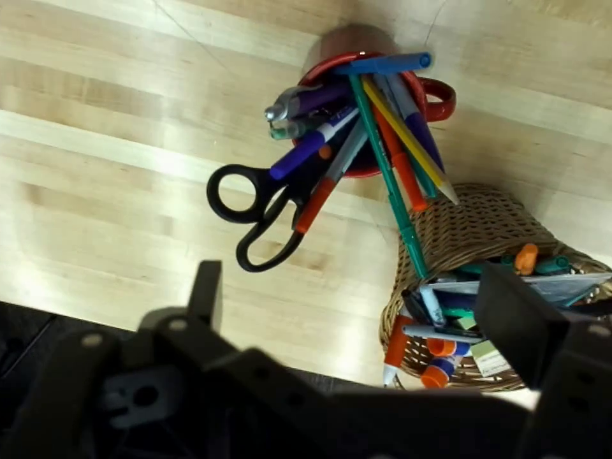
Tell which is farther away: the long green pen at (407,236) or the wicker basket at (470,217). wicker basket
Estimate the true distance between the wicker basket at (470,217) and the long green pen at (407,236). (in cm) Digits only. 8.1
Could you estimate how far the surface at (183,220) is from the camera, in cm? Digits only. 47.5
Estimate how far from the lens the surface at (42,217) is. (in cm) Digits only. 48.2
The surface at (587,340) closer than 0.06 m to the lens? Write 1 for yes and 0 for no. 0
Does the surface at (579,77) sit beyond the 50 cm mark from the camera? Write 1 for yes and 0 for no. 0
